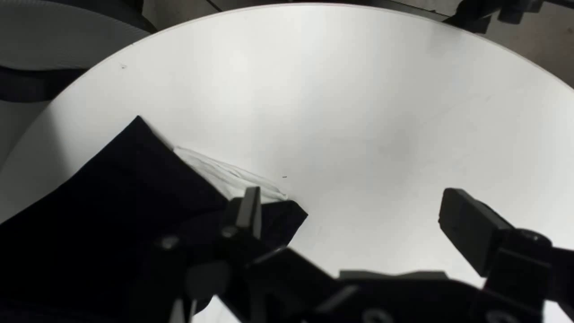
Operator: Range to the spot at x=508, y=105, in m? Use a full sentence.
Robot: In camera coordinates, the spot at x=508, y=105 has a depth of 0.33 metres.
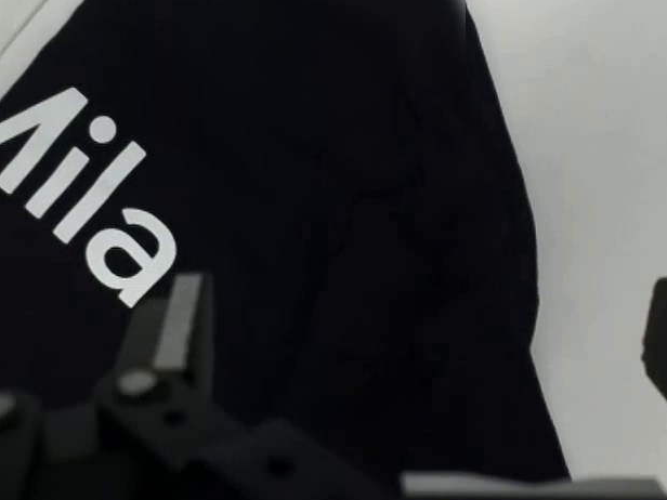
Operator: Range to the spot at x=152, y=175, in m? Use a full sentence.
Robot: In camera coordinates, the spot at x=152, y=175 has a depth of 0.37 metres.
